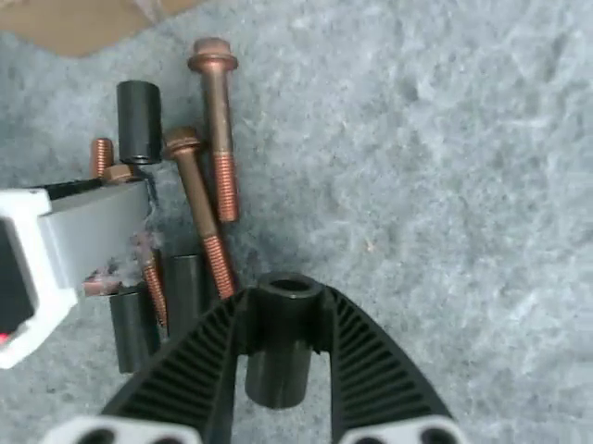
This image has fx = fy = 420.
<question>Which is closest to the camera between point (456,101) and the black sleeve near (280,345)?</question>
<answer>It's the black sleeve near (280,345).</answer>
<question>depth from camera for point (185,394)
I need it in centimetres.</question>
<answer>8.5 cm from the camera.</answer>
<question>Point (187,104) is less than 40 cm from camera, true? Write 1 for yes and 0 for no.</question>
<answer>1</answer>
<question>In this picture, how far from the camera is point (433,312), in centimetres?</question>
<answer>It's 15.0 cm away.</answer>
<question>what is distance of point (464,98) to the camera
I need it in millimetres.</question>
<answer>Around 148 mm.</answer>
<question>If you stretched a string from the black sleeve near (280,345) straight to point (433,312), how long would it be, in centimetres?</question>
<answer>Around 6.0 cm.</answer>
